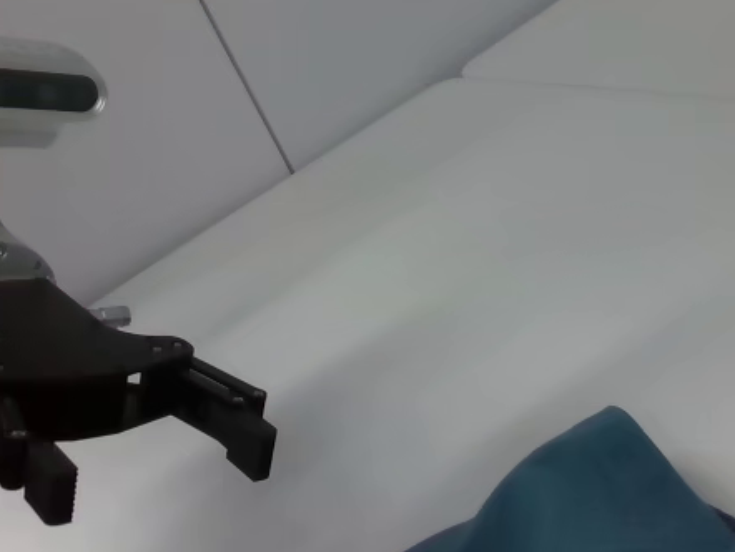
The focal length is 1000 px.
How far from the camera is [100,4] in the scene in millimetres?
842

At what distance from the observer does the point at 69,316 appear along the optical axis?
1.336 feet

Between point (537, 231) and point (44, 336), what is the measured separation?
336mm

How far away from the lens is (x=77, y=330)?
0.397m

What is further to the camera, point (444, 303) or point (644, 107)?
point (644, 107)

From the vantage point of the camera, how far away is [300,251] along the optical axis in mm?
781

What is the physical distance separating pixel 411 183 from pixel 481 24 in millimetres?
283

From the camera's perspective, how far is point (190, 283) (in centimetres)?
83.2

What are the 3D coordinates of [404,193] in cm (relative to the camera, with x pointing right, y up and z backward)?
(2.9, 6.4, -78.0)

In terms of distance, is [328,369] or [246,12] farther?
[246,12]

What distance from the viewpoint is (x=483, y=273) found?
614 millimetres

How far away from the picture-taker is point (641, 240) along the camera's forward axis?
1.848 feet

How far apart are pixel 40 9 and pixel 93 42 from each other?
4.9 cm

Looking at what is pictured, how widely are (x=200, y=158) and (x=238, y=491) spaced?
0.454 m

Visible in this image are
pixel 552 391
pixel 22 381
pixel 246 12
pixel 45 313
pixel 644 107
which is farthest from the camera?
pixel 246 12

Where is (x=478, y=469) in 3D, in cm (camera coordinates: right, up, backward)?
(5.0, -8.8, -45.8)

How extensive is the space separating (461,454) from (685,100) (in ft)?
1.112

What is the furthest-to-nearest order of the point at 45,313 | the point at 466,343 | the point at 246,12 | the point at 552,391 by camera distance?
1. the point at 246,12
2. the point at 466,343
3. the point at 552,391
4. the point at 45,313

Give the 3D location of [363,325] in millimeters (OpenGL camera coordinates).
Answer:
(-3, -31, -630)

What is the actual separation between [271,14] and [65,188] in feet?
0.791

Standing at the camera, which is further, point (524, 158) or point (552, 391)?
point (524, 158)

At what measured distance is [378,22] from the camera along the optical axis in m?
0.953

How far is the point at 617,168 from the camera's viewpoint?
649 millimetres
